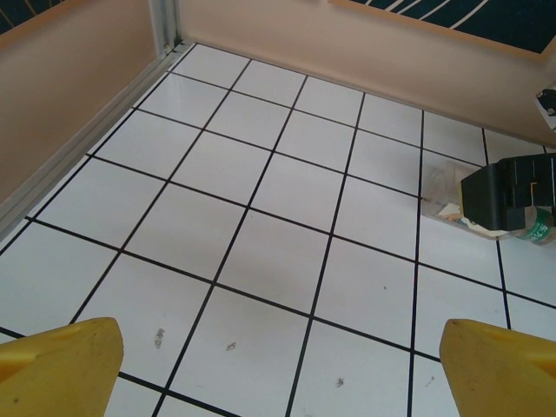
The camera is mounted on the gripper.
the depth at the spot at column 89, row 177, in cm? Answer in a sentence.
The camera sees the spot at column 89, row 177 at a depth of 38.9 centimeters.
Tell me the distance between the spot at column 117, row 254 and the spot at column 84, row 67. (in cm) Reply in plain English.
Straight-line distance, the spot at column 117, row 254 to the spot at column 84, row 67: 28.1 centimeters.
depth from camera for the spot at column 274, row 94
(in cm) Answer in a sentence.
The depth of the spot at column 274, row 94 is 53.2 centimeters.
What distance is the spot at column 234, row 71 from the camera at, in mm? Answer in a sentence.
The spot at column 234, row 71 has a depth from the camera of 555 millimeters.
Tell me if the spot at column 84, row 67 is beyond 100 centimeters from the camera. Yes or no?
no
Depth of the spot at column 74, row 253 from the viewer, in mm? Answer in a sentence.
Relative to the camera, the spot at column 74, row 253 sits at a depth of 333 millimeters.
